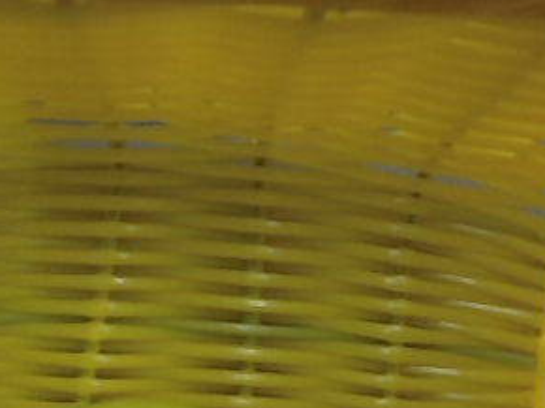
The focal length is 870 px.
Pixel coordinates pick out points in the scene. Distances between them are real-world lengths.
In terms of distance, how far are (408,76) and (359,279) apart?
5.0cm

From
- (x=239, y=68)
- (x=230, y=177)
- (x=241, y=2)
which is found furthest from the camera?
(x=230, y=177)

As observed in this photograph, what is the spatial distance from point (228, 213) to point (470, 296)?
55mm

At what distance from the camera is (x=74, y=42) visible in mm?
142

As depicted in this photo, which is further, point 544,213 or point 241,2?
point 544,213

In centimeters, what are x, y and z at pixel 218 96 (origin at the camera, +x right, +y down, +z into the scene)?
(-1.0, -2.0, 16.3)

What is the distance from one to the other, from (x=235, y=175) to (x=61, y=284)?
43 mm

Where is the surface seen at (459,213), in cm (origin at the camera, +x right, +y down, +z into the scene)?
(4.0, 0.2, 18.4)

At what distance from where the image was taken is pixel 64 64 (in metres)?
0.15

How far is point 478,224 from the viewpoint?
0.18 metres

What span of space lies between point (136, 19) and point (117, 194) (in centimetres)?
5.6

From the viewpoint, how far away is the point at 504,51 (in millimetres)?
142

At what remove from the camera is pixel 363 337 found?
0.611 ft

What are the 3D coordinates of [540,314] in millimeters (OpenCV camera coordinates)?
(57, 24, 186)

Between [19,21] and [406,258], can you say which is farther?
[406,258]

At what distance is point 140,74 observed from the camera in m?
0.15

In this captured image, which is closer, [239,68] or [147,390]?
[239,68]

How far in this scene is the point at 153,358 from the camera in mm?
184

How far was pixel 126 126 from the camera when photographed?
17.5cm

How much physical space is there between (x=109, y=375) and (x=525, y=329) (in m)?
0.09

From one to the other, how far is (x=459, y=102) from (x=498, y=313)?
51 millimetres

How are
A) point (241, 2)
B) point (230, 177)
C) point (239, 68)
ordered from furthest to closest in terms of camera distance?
1. point (230, 177)
2. point (239, 68)
3. point (241, 2)

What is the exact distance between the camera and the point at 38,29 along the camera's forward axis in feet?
0.45
